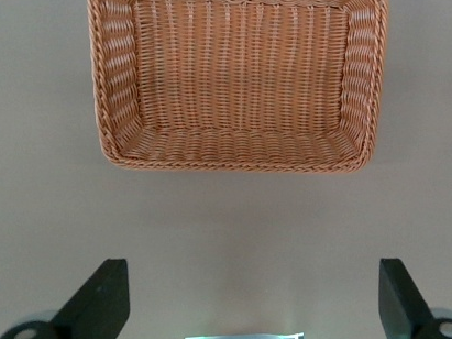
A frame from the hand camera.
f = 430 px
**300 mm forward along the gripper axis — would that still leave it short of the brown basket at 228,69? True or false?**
True

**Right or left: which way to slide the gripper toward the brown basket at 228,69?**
left

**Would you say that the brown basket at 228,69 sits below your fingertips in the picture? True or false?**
False

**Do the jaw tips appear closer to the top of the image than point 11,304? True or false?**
True

